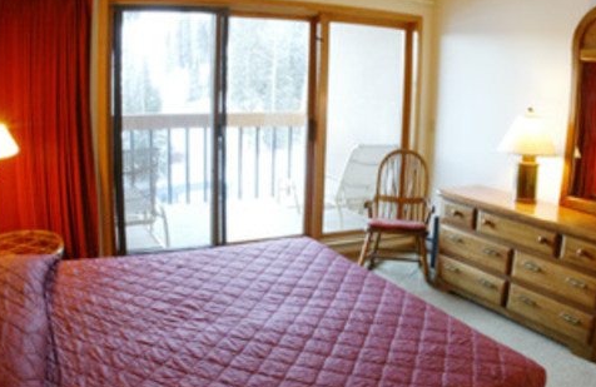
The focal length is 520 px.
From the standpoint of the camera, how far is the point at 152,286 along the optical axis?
2.25 m

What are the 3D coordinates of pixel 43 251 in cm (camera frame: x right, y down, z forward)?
(-144, 32, 289)

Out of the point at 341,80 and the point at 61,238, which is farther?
the point at 341,80

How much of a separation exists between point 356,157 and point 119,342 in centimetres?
285

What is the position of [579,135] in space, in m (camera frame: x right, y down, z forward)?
(1.71, -0.35, 3.19)

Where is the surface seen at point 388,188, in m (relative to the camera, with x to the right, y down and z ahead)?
(0.75, -0.04, 4.28)

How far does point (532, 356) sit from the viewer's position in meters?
2.85

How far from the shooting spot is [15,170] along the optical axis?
3.06 meters

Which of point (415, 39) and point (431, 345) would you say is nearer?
point (431, 345)

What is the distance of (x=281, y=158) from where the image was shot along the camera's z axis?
13.5ft

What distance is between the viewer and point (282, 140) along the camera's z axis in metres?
4.06

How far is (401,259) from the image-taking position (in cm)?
387

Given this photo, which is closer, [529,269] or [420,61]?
[529,269]

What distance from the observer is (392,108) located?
14.3ft

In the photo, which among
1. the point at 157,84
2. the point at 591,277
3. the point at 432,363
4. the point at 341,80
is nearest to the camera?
the point at 432,363

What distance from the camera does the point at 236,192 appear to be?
160 inches

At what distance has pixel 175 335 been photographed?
6.12ft

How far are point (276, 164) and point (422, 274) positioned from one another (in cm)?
141

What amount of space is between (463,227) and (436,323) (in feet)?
5.21

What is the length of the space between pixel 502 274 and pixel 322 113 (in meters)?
1.72

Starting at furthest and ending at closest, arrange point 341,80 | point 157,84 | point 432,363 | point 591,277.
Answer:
point 341,80
point 157,84
point 591,277
point 432,363

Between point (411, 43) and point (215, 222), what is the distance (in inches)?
85.3

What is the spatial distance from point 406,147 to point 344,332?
269 cm
